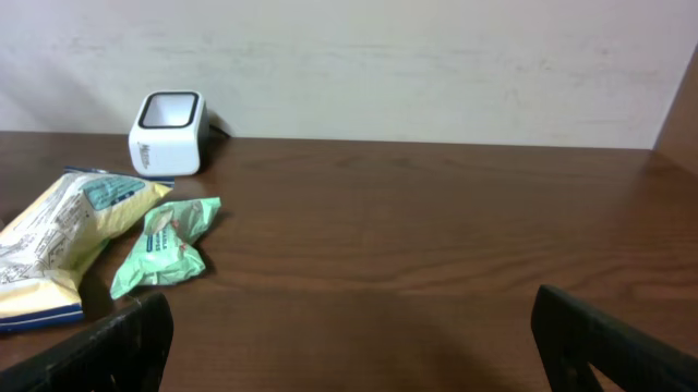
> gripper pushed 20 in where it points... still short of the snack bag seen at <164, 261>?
no
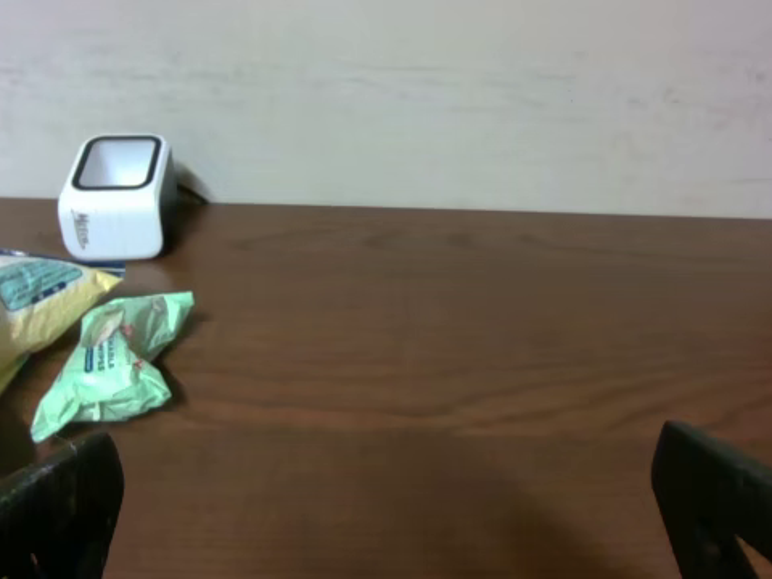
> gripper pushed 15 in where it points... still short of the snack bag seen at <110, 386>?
no
